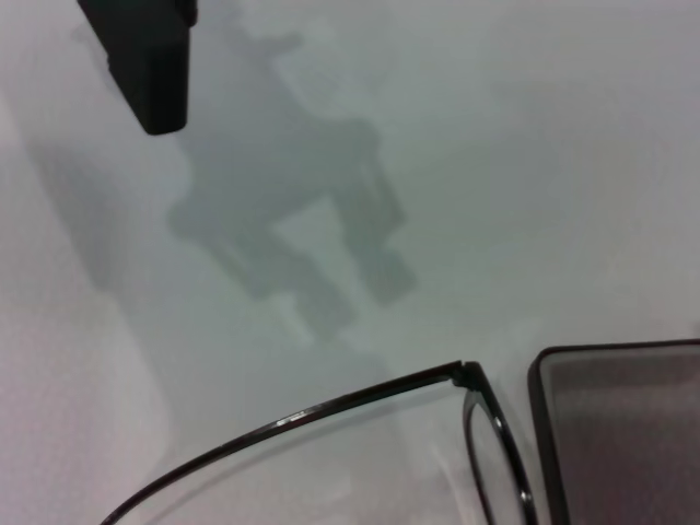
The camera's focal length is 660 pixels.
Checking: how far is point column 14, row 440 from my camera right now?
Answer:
Roughly 9.5 inches
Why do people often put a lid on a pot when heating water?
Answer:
A lid keeps the heat in, so the water boils sooner.
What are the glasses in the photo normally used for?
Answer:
They are worn over the eyes, usually to help someone see more clearly.
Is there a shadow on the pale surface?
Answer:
Yes, there is.
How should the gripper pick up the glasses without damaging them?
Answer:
Grip the frame gently and avoid squeezing or scratching the lenses.
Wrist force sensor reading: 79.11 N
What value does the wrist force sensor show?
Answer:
79.11 N
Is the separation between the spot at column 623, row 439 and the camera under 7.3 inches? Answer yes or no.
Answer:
No
